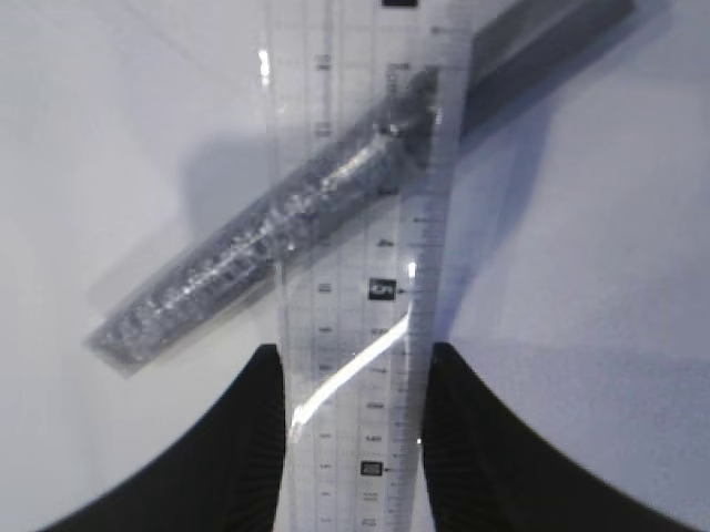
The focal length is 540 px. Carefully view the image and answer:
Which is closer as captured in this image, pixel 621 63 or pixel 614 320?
pixel 621 63

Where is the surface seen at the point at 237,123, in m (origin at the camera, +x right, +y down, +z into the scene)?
(-0.023, -0.024, 0.106)

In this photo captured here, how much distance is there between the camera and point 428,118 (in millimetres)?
92

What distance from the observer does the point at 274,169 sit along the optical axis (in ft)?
0.342

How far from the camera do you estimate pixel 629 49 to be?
0.293 ft

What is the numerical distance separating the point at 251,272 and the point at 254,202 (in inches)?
0.57

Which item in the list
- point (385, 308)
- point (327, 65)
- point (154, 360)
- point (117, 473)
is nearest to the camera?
point (327, 65)

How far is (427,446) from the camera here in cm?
10.9

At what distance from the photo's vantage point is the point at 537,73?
9.0 centimetres

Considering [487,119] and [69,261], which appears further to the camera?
[69,261]

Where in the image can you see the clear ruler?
(355, 222)

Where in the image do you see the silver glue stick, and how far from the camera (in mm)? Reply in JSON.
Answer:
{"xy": [267, 259], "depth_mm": 112}

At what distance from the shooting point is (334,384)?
0.402 feet

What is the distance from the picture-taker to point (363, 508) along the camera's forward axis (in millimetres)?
143

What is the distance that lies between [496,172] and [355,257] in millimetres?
31

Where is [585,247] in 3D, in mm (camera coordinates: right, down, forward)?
(44, 1, 107)

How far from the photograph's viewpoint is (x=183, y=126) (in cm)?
10.8
